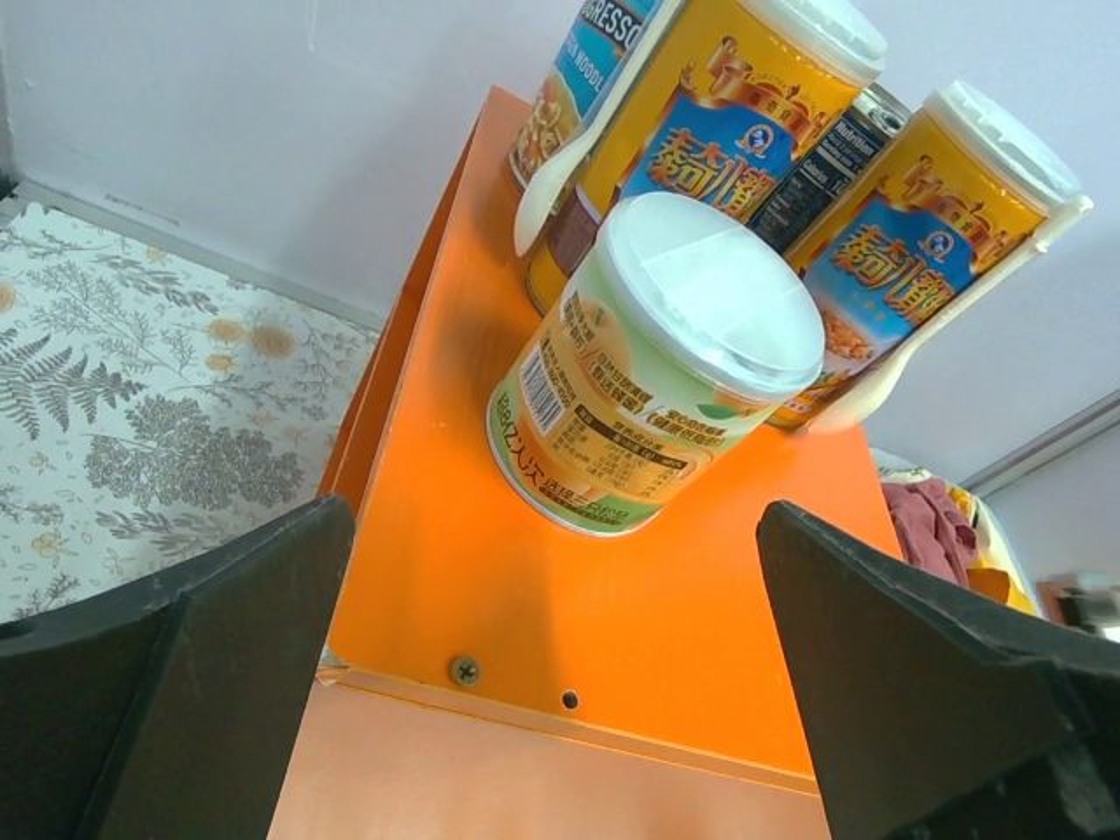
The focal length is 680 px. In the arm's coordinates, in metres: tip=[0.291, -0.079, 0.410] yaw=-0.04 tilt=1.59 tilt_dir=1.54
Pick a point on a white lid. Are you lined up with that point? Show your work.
White lid: pixel (721, 298)
Spot straight below the gripper: (450, 617)
Offset right in the image ≈ 0.036 m
Offset up in the image ≈ 0.061 m
Image right, in the arm's axes = (cos(yaw), sin(yaw)) = (cos(-0.04), sin(-0.04)) = (0.999, -0.040)
Image up, in the arm's axes = (-sin(yaw), cos(yaw)) = (0.040, 0.999)
Move = offset right * image right + offset up * image up = 0.036 * (0.999, -0.040) + 0.061 * (0.040, 0.999) = (0.038, 0.059) m
Target = tip + move = (0.291, -0.079) + (0.038, 0.059) = (0.329, -0.020) m
Length of the move = sqrt(0.038^2 + 0.059^2) = 0.070 m
Lined up (within 0.02 m)? 0.070 >= 0.02, so no
